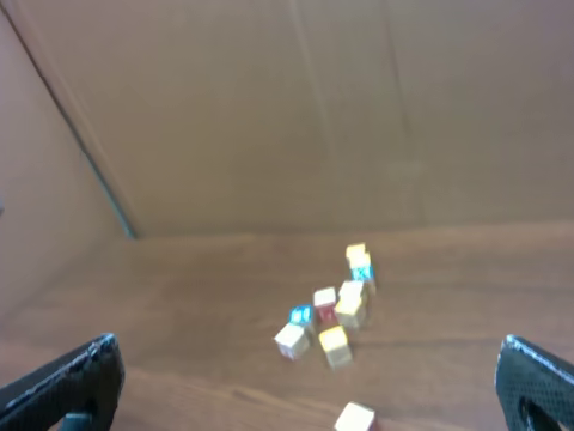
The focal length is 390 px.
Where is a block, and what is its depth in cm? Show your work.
Pixel: (333, 340)
Opposite edges: (329, 329), (343, 366)
Size in pixels = sqrt((343 - 329)**2 + (366 - 329)**2) = 40 px
Physical size ~ 4.8 cm
Distance = focal length * physical size / size in pixels = 390 * 4.8 / 40 = 46.8 cm
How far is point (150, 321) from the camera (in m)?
0.694
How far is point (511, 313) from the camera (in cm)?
47.6
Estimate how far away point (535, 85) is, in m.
0.525
